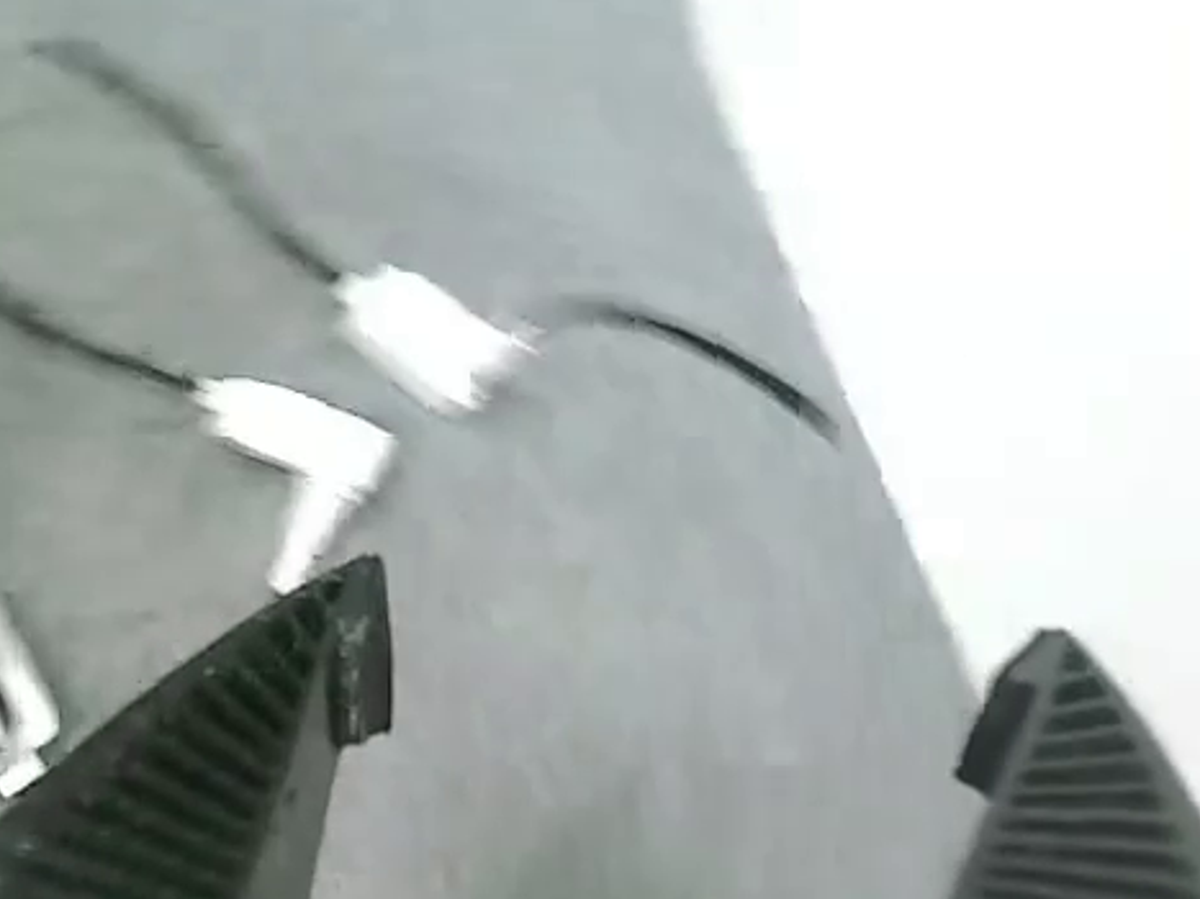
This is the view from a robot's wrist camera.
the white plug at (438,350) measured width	35 mm
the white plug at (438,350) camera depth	407 mm
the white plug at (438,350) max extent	66 mm
